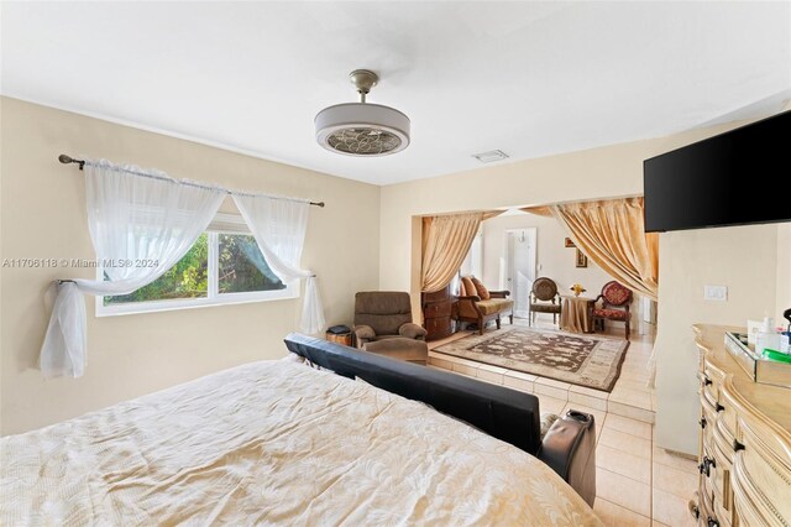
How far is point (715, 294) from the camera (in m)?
2.316
